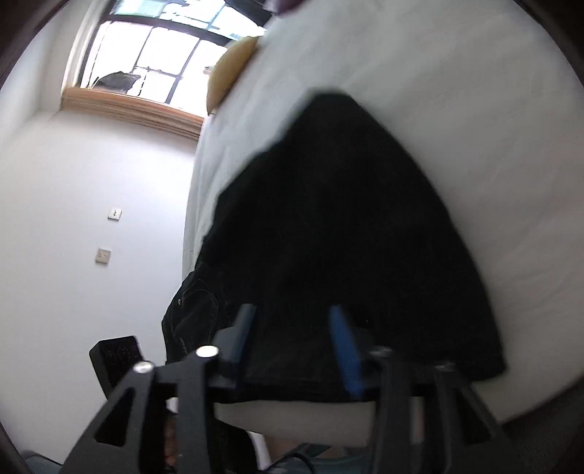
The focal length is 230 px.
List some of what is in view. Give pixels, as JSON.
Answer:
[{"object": "window", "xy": [164, 55]}]

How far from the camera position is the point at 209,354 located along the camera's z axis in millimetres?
71

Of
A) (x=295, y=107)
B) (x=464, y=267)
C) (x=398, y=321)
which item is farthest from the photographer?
(x=295, y=107)

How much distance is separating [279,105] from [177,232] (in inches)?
53.33

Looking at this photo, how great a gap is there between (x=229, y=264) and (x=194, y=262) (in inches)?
8.89

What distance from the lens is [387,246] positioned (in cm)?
10.8

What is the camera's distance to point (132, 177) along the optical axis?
4.489ft

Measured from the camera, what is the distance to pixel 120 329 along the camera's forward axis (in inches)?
32.84

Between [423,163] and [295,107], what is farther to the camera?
[295,107]

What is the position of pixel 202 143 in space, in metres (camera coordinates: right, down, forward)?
(-0.378, -0.453, 0.812)

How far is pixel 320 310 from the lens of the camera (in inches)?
5.45

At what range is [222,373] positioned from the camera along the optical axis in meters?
0.067

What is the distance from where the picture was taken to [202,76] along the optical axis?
2.401 metres

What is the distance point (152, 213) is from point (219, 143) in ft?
3.748

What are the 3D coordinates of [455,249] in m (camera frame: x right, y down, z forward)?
(0.074, 0.000, 0.081)

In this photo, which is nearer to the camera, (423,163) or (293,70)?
(423,163)

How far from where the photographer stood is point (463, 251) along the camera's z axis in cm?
7.8

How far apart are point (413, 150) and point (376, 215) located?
0.048m
